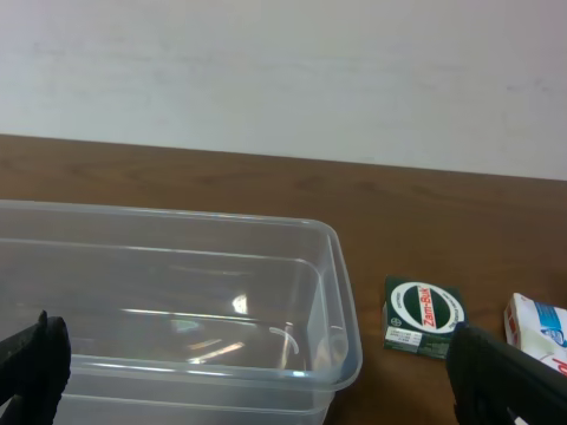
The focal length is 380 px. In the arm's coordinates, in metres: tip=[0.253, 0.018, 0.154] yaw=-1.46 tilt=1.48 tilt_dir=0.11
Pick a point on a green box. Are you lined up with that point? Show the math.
Green box: pixel (422, 306)
Going straight down, the gripper lands: below the image
Gap right in the image ≈ 0.130 m
Gap up in the image ≈ 0.162 m
Image right, in the arm's axes = (cos(yaw), sin(yaw)) = (cos(-1.46), sin(-1.46)) = (0.111, -0.994)
Image up, in the arm's axes = (-sin(yaw), cos(yaw)) = (0.994, 0.111)
Move = gap right × image right + gap up × image up = 0.130 × (0.111, -0.994) + 0.162 × (0.994, 0.111) = (0.175, -0.111) m
Target = tip + move = (0.253, 0.018) + (0.175, -0.111) = (0.428, -0.093) m
Length of the move = √(0.175² + (-0.111)²) = 0.207 m
Lined up (within 0.02 m)? 0.207 ≥ 0.02, so no
